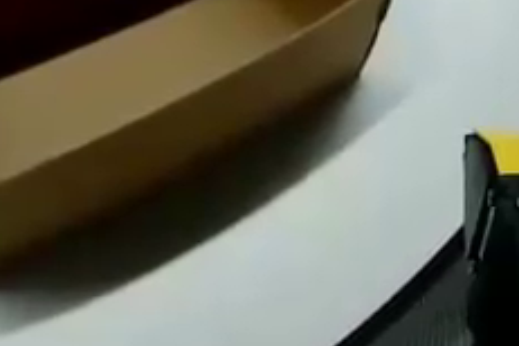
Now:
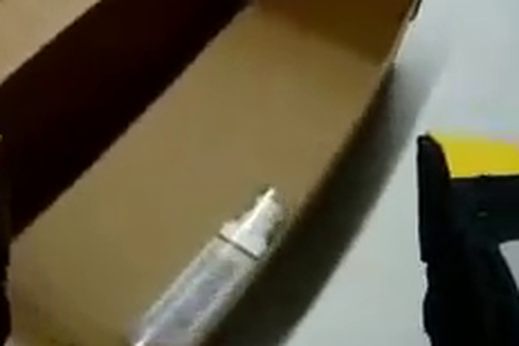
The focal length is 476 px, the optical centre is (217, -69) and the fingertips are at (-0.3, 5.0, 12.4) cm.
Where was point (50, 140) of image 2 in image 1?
[12, 31]
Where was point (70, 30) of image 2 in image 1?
out of view
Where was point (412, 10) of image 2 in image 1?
[379, 7]
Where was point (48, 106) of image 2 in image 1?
[16, 0]
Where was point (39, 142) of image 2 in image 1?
out of view
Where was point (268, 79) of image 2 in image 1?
[217, 33]
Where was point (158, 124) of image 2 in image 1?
[110, 51]
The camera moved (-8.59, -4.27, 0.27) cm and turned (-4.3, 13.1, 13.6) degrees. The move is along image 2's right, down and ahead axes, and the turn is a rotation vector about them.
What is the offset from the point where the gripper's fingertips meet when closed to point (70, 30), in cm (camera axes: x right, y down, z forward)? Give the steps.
Match in image 1: out of view, so can't triangulate
Depth by eye ≈ 24.9 cm
Right of the camera ≈ -8.1 cm
Down from the camera ≈ 5.4 cm
Offset = (right, down, depth) - fingertips = (-8.1, 5.4, 24.9) - (-0.3, 5.0, 12.4) = (-7.8, 0.4, 12.5) cm
Would the fingertips close on that exact spot? no
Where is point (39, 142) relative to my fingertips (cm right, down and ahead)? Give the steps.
Match in image 1: out of view, so can't triangulate
Depth by eye ≈ 24.5 cm
Right of the camera ≈ -10.5 cm
Down from the camera ≈ 12.4 cm
Offset = (right, down, depth) - fingertips = (-10.5, 12.4, 24.5) - (-0.3, 5.0, 12.4) = (-10.2, 7.4, 12.1) cm
Would the fingertips close on that exact spot? no
